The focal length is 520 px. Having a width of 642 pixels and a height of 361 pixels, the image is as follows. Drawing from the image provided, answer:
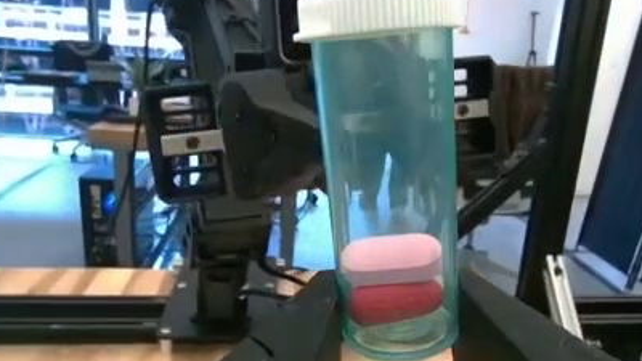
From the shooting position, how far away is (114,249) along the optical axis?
230.2cm

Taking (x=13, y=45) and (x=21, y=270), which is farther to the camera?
(x=13, y=45)

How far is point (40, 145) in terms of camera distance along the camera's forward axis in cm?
398.9

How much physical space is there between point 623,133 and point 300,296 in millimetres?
3452

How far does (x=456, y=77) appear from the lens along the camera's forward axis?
11.28 inches

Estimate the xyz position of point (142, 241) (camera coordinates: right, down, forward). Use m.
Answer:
(-0.697, 0.240, 2.054)

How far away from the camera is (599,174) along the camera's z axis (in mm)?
3182

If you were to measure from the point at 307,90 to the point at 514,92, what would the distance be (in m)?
2.13

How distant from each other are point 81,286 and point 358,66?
67.5 cm

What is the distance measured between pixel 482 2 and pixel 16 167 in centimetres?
379.6

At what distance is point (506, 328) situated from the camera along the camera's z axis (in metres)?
0.07

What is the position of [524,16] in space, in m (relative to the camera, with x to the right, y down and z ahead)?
(1.643, -1.321, 4.175)

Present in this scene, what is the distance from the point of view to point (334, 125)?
0.10 meters

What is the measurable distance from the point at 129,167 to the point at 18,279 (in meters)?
1.17

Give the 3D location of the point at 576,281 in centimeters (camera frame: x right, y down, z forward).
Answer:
(143.3, 56.4, 281.0)

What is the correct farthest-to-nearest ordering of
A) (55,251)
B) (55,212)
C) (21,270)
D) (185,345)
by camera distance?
1. (55,212)
2. (55,251)
3. (21,270)
4. (185,345)

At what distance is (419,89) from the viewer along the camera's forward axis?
0.09 metres

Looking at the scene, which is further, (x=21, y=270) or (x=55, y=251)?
(x=55, y=251)

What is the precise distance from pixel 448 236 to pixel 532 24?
181.46 inches

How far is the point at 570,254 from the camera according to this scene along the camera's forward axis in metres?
3.19

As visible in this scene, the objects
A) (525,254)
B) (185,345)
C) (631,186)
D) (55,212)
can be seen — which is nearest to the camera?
(185,345)

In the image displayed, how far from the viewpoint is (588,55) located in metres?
0.53

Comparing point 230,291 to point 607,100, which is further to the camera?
point 607,100
